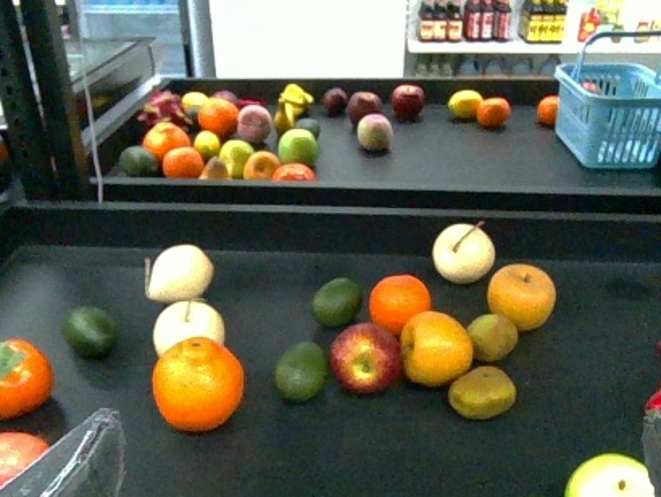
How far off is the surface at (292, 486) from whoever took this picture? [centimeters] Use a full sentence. Measured from the camera, the surface at (292, 486) is 61.1 cm away.
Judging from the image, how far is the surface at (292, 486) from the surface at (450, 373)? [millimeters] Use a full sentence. In the real scene, the surface at (292, 486) and the surface at (450, 373) are separated by 224 mm, point to point.
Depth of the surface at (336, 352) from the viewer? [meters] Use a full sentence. In this image, the depth of the surface at (336, 352) is roughly 0.729 m.
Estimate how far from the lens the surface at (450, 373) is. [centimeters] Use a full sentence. Relative to the camera, the surface at (450, 373) sits at a depth of 72.2 cm.
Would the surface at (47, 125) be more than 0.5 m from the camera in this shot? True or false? True
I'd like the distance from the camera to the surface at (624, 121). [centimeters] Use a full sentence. The estimated depth of the surface at (624, 121) from the camera is 141.9 cm.
